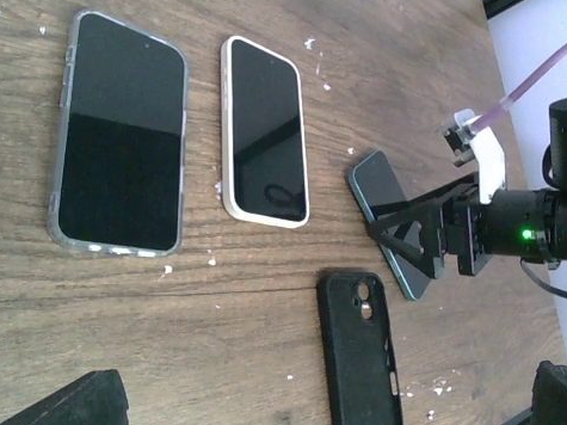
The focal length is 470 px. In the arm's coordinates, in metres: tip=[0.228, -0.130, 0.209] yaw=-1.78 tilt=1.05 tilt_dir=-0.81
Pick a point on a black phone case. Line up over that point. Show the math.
Black phone case: pixel (367, 417)
Going straight down, the gripper lands at: (44, 401)
Offset right in the picture ≈ 0.239 m
Offset up in the picture ≈ -0.012 m
Picture right, in the arm's axes = (cos(yaw), sin(yaw)) = (cos(-1.78), sin(-1.78)) = (-0.208, -0.978)
Picture up, in the arm's axes = (-sin(yaw), cos(yaw)) = (0.978, -0.208)
Move = offset right × picture right + offset up × picture up = 0.239 × (-0.208, -0.978) + (-0.012) × (0.978, -0.208) = (-0.061, -0.231) m
New position = tip + move = (0.228, -0.130) + (-0.061, -0.231) = (0.167, -0.361) m
Length of the move = √((-0.061)² + (-0.231)²) = 0.239 m
Lined up before moving (within 0.02 m)? 0.239 ≥ 0.02, so no
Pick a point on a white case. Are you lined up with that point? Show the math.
White case: pixel (227, 88)
Going straight down, the gripper lands at: (44, 401)
Offset right in the picture ≈ 0.081 m
Offset up in the picture ≈ 0.221 m
Picture right, in the arm's axes = (cos(yaw), sin(yaw)) = (cos(-1.78), sin(-1.78)) = (-0.208, -0.978)
Picture up, in the arm's axes = (-sin(yaw), cos(yaw)) = (0.978, -0.208)
Move = offset right × picture right + offset up × picture up = 0.081 × (-0.208, -0.978) + 0.221 × (0.978, -0.208) = (0.199, -0.125) m
New position = tip + move = (0.228, -0.130) + (0.199, -0.125) = (0.427, -0.255) m
Length of the move = √(0.199² + (-0.125)²) = 0.235 m
Lined up (within 0.02 m)? 0.235 ≥ 0.02, so no
